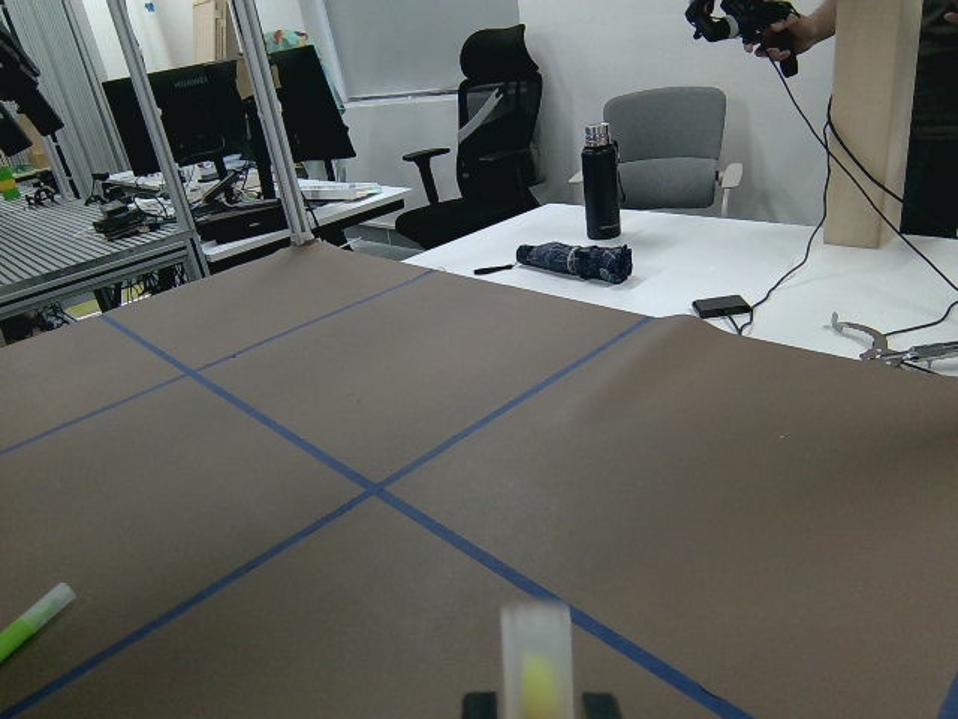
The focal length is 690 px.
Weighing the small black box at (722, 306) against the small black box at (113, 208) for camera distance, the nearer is the small black box at (722, 306).
